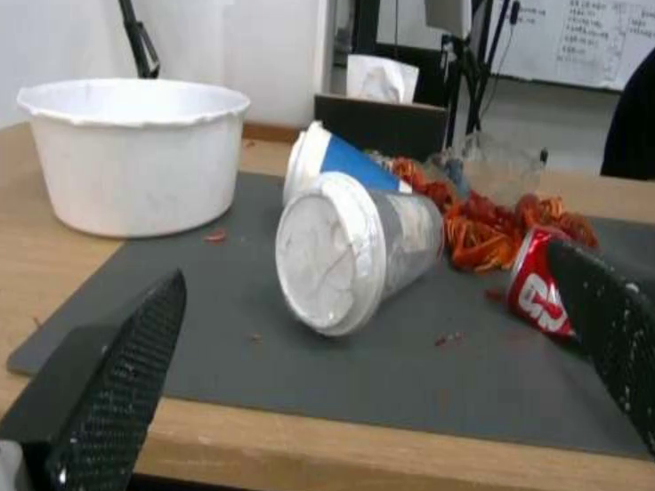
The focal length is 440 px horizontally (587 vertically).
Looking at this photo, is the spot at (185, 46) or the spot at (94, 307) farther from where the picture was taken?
The spot at (185, 46).
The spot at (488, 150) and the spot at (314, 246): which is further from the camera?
The spot at (488, 150) is further away.
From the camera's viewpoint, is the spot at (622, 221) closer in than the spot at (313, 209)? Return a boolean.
false
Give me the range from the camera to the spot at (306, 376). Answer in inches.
Its depth is about 11.2 inches.
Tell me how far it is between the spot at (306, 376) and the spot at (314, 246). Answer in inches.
I get 2.6 inches.
